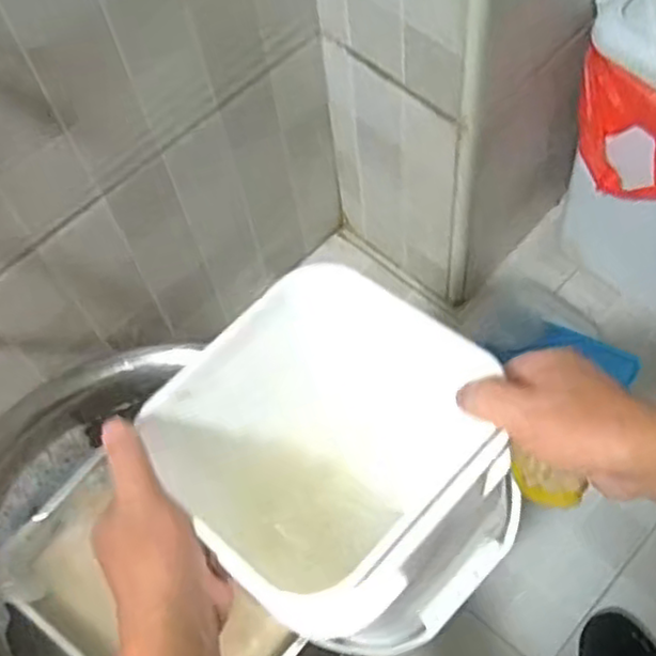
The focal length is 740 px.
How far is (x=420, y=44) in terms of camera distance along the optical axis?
774 mm

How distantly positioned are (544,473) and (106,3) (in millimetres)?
515

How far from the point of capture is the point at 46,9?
66.3cm

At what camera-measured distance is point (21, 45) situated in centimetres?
66.5

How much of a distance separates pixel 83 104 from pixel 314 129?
318mm

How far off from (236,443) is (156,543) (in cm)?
15.5

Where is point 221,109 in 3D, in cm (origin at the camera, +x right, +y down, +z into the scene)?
(-9.7, -20.5, 84.2)

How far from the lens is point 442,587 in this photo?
0.53m

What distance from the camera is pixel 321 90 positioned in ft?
3.07

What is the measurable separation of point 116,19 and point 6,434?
0.40m

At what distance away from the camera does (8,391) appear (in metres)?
0.81

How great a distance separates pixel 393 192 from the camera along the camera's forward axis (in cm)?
97.1

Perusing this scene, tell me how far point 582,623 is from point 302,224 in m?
0.62

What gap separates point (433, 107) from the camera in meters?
0.81

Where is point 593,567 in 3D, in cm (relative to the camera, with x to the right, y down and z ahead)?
(31.0, 27.8, 79.1)

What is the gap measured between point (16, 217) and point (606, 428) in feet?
1.83

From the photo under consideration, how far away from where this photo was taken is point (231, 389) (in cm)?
57.2

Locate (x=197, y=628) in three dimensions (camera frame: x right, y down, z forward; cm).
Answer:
(-7.4, 17.2, 40.8)
